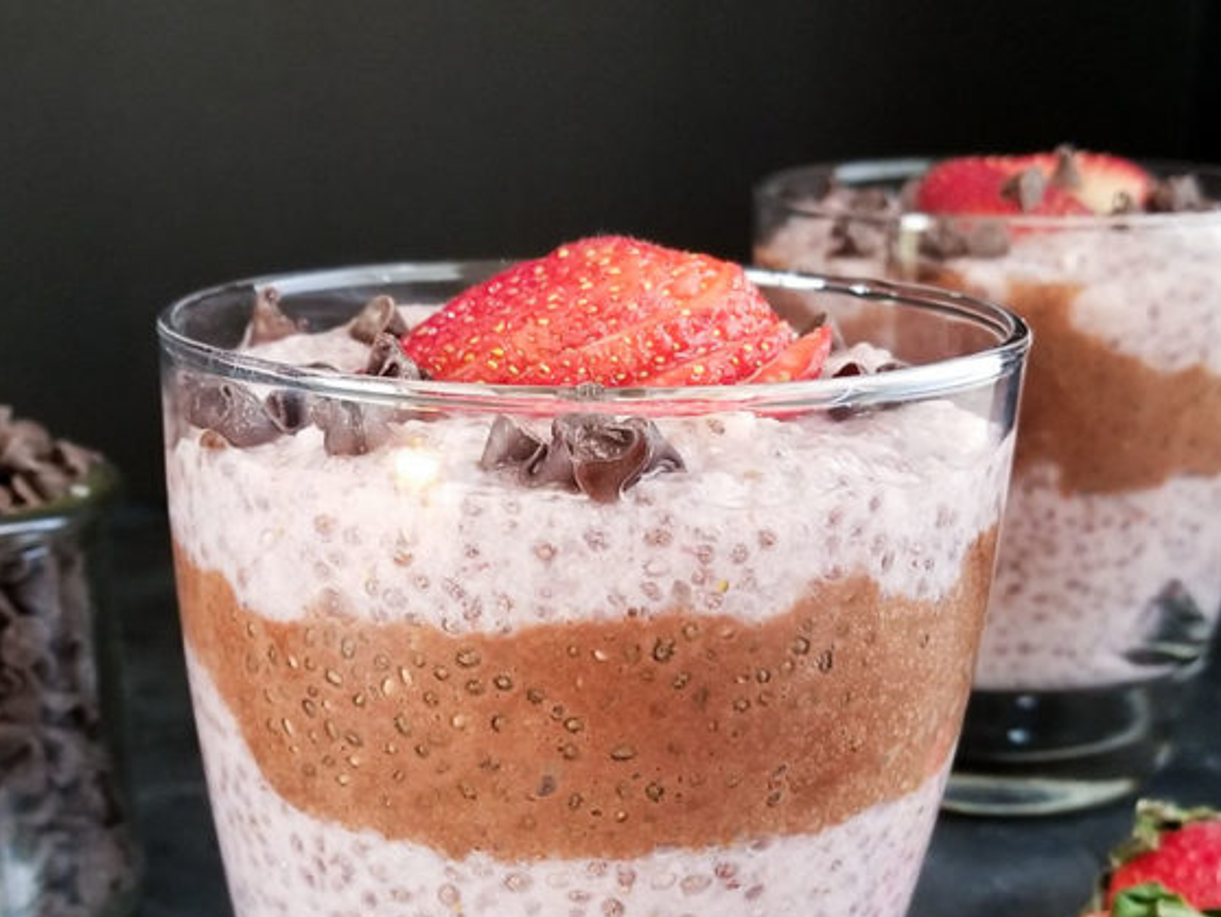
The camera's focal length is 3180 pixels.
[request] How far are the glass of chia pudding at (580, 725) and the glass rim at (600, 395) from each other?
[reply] approximately 3 cm
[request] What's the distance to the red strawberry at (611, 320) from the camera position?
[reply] approximately 31 cm
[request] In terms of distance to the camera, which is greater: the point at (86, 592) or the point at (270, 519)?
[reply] the point at (86, 592)
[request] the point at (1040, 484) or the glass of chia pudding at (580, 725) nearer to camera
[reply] the glass of chia pudding at (580, 725)
